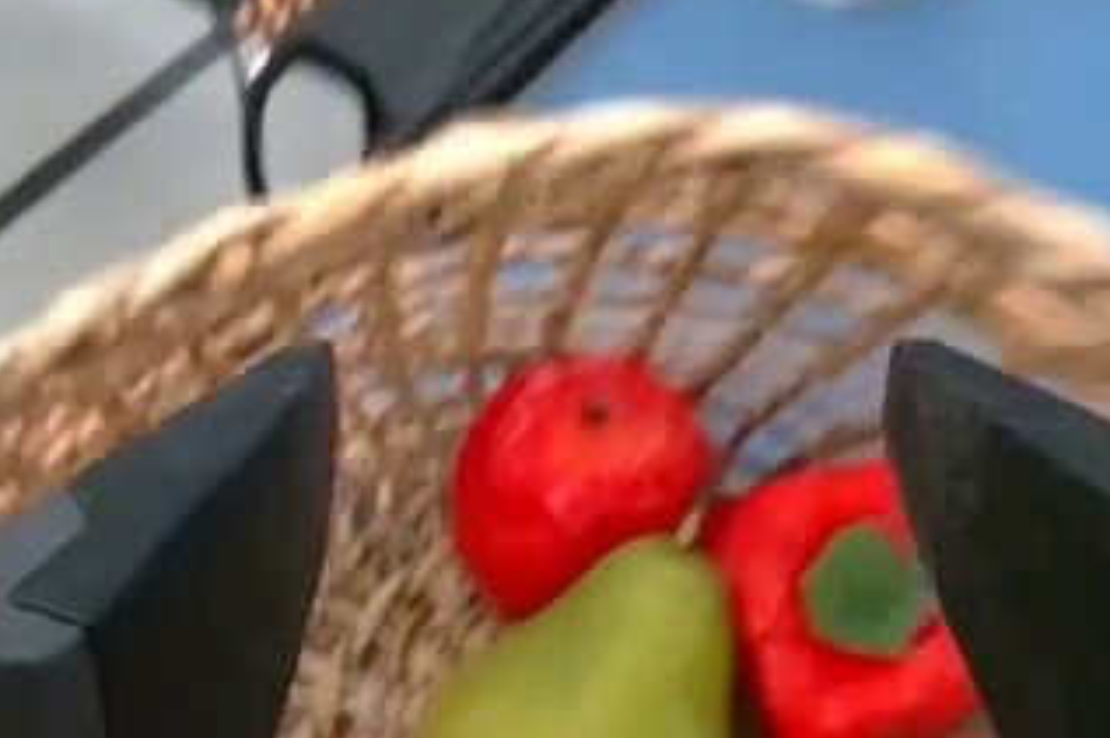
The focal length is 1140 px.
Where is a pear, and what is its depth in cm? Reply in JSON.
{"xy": [586, 690], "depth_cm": 25.3}
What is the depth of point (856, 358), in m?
0.291
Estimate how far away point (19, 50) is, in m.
2.053
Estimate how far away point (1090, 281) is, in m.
0.145
